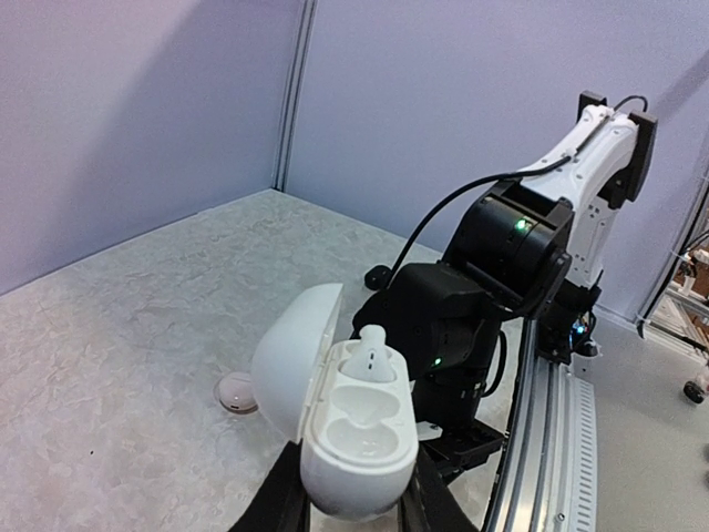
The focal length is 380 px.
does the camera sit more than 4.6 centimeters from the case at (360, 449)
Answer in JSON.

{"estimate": true}

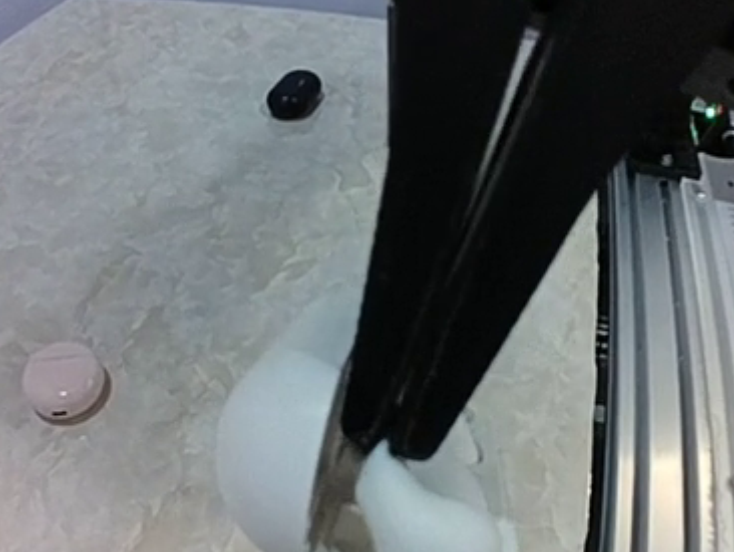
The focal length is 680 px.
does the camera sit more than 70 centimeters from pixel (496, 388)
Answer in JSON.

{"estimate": false}

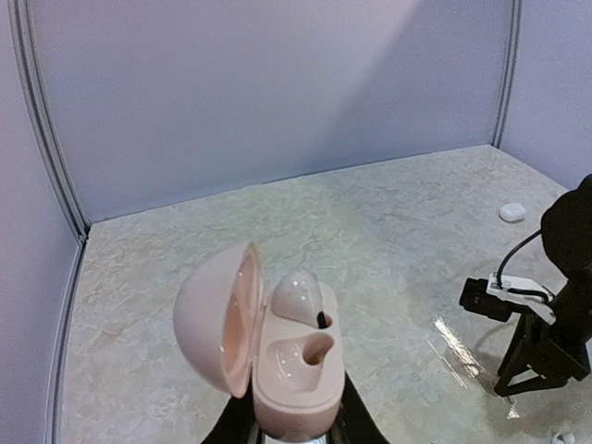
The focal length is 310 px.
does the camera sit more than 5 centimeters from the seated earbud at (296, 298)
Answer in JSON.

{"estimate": true}

